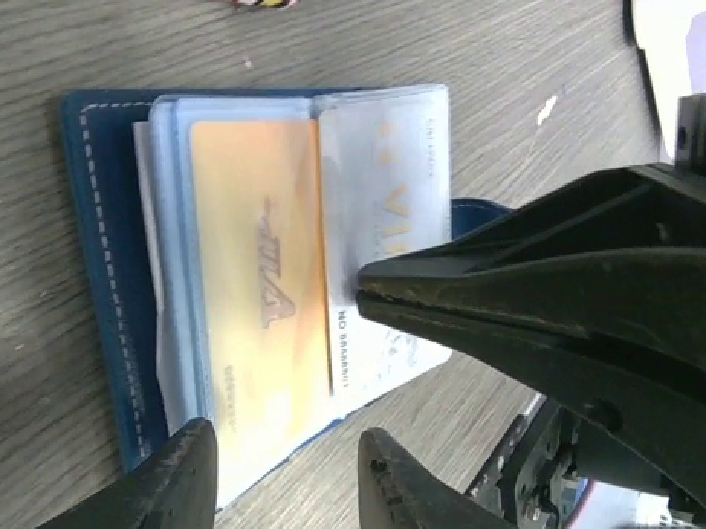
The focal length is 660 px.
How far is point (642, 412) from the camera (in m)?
0.134
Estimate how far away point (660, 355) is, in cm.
13.2
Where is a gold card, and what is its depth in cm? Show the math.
Position in the image: (255, 161)
Edges: (253, 121), (274, 466)
Apparent size = √((274 - 253)² + (466 - 121)²) = 346 px
Physical size ≈ 8.9 cm
Depth = focal length · physical size / apparent size = 660 · 8.9 / 346 = 17.0 cm
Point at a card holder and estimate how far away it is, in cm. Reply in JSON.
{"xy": [103, 112], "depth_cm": 12.7}
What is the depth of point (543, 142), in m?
0.336
